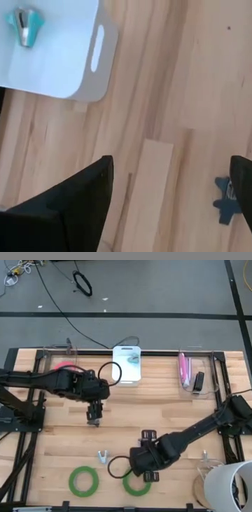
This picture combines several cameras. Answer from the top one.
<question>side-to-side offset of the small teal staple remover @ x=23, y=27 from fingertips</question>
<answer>214 mm to the left to line up with the small teal staple remover @ x=23, y=27.</answer>
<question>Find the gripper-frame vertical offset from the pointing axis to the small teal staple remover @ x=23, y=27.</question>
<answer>83 mm up.</answer>
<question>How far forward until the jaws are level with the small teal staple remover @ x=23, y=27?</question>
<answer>Around 285 mm forward.</answer>
